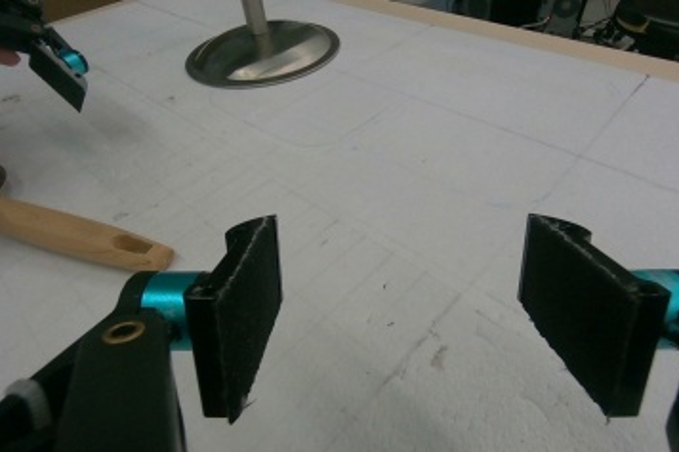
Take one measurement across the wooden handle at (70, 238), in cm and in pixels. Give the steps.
Real span ≈ 2.2 cm
Opposite edges: (67, 254), (77, 215)
Apparent span = √((77 − 67)² + (254 − 215)²) = 40 px
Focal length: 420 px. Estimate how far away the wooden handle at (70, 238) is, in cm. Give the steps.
Depth = focal length × real span ÷ apparent span = 420 × 2.2 ÷ 40 = 23.1 cm
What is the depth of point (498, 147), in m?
0.26
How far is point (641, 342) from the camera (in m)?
0.07
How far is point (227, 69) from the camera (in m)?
0.37
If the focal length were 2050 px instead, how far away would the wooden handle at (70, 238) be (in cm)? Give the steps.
Depth = focal length × real span ÷ apparent span = 2050 × 2.2 ÷ 40 = 112.8 cm
